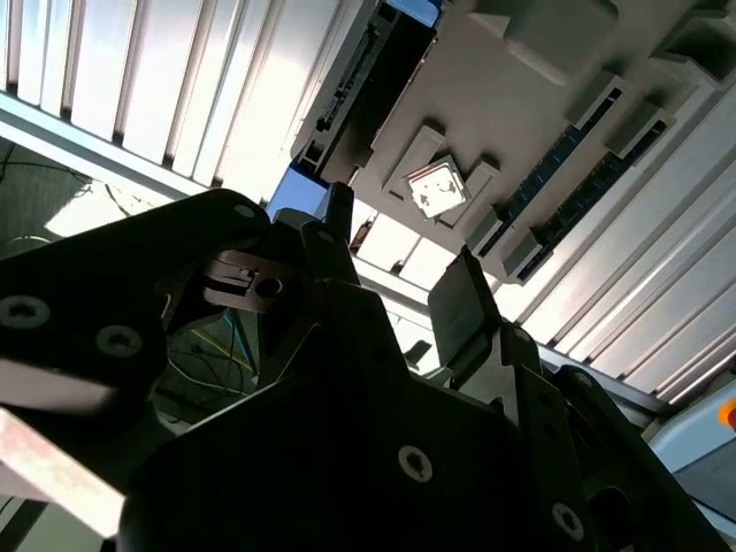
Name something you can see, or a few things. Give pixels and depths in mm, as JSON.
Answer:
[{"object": "disk", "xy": [436, 189], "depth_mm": 322}]

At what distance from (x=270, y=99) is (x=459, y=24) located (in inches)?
5.31

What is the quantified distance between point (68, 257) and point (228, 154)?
0.29 metres

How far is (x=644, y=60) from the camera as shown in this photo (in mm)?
281

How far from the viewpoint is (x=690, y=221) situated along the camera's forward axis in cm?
33.9

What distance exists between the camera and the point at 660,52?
0.27m

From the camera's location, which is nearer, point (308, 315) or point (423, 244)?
point (308, 315)

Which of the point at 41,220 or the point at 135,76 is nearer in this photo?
the point at 135,76

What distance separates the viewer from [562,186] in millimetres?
326

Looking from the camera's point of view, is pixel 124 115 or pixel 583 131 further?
pixel 124 115

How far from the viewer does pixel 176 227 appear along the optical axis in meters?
0.09

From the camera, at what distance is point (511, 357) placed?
109 mm

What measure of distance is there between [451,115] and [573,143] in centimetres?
8.0

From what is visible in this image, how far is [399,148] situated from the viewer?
0.32 meters

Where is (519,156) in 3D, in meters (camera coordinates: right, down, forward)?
(0.106, -0.082, 0.316)

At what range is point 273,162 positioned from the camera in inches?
13.52

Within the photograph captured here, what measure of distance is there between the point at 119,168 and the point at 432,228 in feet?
0.82

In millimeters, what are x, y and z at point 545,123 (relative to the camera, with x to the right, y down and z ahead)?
(120, -101, 304)
